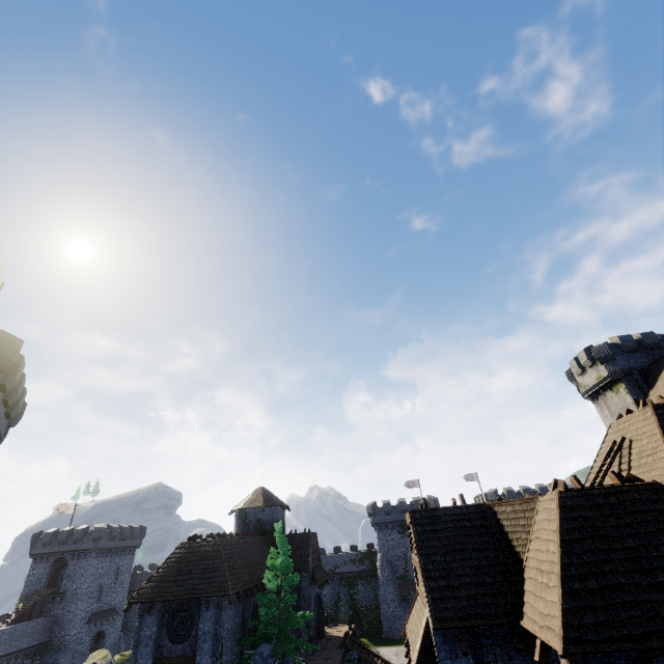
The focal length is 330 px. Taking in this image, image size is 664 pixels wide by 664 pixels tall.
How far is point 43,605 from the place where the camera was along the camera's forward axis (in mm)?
44719

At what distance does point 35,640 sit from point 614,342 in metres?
77.8

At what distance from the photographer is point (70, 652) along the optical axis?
43.2 m

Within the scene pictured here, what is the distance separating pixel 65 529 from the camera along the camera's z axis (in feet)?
165

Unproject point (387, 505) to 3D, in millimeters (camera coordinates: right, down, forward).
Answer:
(9185, 28756, 54938)

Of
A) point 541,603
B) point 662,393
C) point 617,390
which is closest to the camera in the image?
point 541,603

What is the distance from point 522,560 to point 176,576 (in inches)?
890

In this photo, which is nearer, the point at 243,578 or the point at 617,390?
the point at 243,578

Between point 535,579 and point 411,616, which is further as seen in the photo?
point 411,616

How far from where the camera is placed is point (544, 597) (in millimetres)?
8883

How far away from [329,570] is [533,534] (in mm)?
54867

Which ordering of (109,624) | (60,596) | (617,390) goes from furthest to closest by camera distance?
(109,624) → (60,596) → (617,390)

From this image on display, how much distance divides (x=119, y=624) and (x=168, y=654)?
151 ft

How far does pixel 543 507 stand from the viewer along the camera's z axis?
1111 centimetres

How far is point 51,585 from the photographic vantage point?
157ft

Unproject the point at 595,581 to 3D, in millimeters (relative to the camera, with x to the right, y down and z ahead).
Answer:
(6573, 6236, 8297)

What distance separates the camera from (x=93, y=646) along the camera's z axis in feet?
158

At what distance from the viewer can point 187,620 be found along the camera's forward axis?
848 inches

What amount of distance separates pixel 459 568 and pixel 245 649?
20.5 metres

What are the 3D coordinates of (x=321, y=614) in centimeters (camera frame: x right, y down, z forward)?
(-109, 2839, 3334)

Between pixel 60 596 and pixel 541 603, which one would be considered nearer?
pixel 541 603

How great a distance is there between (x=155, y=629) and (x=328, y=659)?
14638mm

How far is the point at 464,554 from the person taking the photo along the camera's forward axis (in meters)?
11.6
